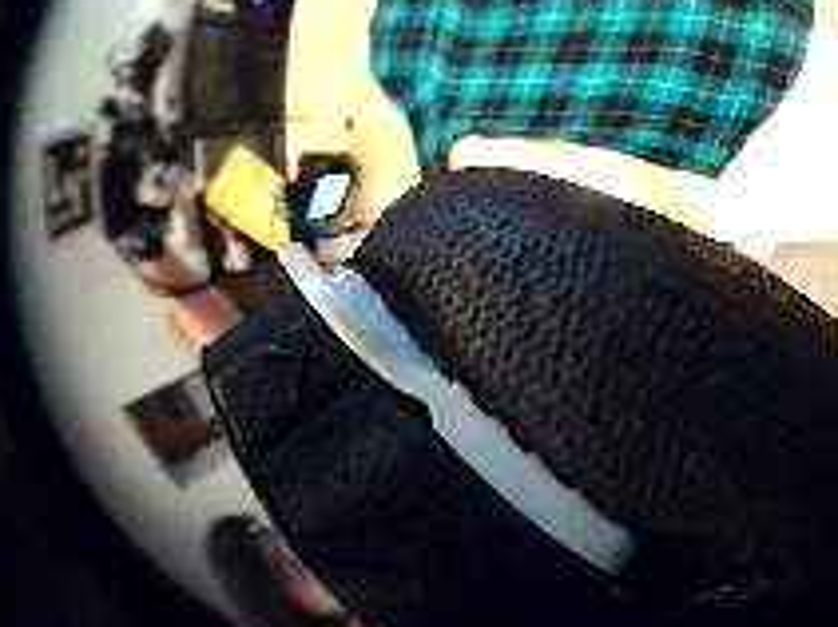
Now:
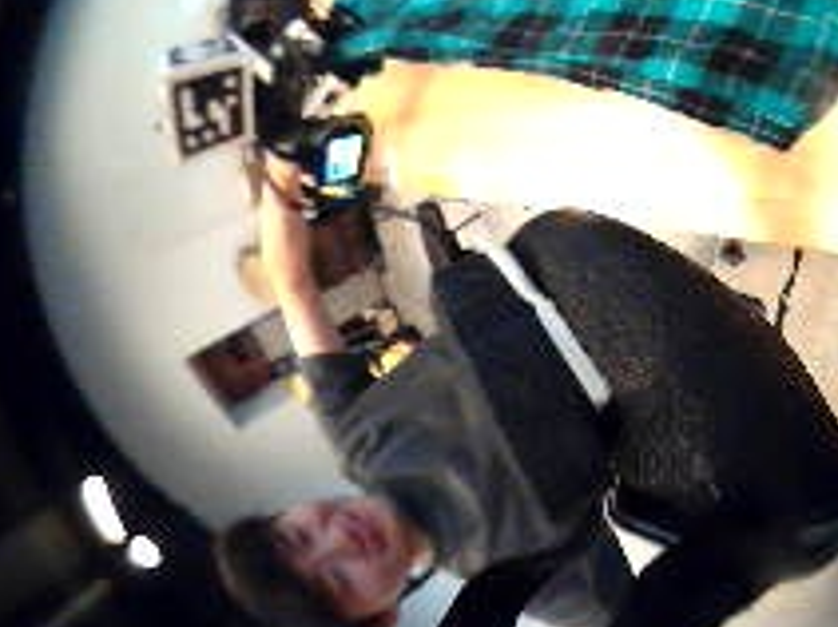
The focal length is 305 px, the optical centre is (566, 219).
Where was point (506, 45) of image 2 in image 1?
[531, 120]
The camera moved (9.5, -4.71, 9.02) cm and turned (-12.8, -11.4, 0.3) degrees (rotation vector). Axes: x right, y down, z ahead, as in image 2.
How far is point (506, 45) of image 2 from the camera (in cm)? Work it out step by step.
Match in image 1: (531, 120)
Lens distortion: too large to triangulate
Depth by eye ≈ 25.6 cm
